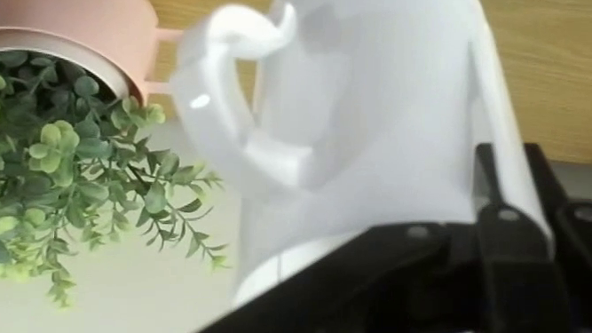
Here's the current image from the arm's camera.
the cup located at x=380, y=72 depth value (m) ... 0.15
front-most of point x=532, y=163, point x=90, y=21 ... point x=532, y=163
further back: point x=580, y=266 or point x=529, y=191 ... point x=529, y=191
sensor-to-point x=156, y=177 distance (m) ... 0.48
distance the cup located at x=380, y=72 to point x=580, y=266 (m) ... 0.06
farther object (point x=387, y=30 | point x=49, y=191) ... point x=49, y=191
